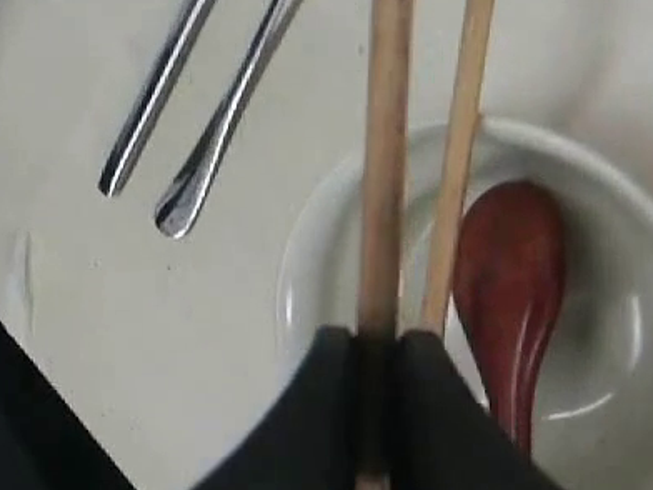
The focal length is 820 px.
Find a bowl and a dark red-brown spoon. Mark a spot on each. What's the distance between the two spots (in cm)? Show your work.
Bowl: pixel (638, 390), depth ≈ 23.9 cm
Dark red-brown spoon: pixel (512, 240), depth ≈ 23.3 cm
Gap in the image plane ≈ 5.8 cm
Depth gap = 23.9 - 23.3 = 0.6 cm
Total distance = √(gap in the image plane² + depth gap²) = √(5.8² + 0.6²) = 5.8 cm
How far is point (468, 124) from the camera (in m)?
0.229
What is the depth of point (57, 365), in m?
0.403
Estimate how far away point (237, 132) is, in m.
0.327
